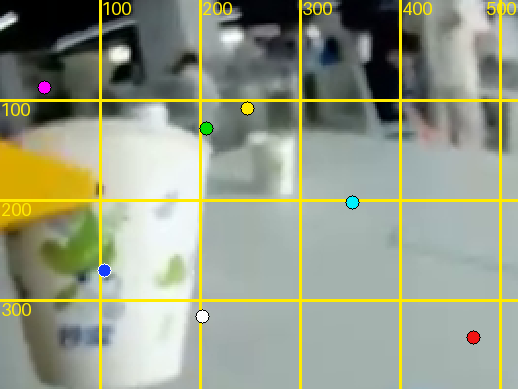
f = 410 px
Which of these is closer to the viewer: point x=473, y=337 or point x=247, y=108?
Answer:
point x=473, y=337
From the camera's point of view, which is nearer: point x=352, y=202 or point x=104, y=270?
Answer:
point x=104, y=270
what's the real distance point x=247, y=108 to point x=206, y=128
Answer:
approximately 0.578 m
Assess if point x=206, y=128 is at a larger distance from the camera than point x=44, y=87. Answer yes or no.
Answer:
no
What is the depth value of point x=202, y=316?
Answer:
approximately 0.341 m
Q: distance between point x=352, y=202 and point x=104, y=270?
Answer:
approximately 0.509 m
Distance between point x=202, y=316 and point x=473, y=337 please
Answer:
approximately 0.233 m
